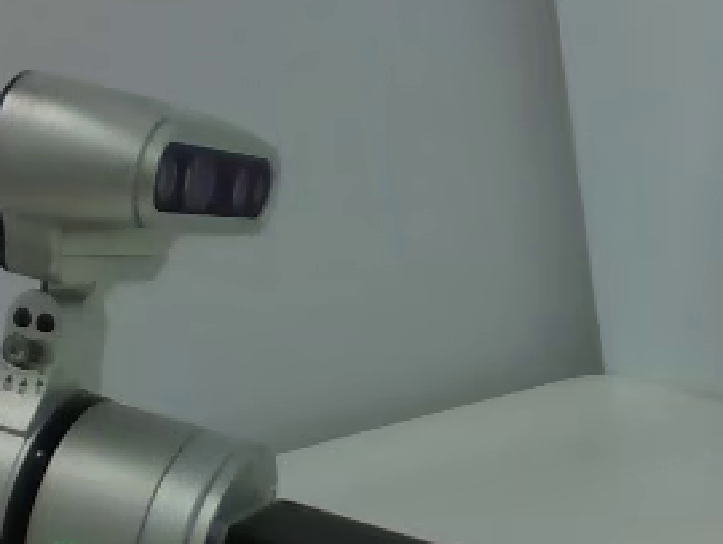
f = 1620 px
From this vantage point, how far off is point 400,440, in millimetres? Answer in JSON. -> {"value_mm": 880}
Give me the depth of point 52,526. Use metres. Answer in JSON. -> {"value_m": 0.385}
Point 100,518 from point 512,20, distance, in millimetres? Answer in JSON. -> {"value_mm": 597}
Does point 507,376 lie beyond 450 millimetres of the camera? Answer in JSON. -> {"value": true}
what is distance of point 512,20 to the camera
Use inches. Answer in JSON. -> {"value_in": 36.5}
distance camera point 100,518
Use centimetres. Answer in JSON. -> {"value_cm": 38.3}
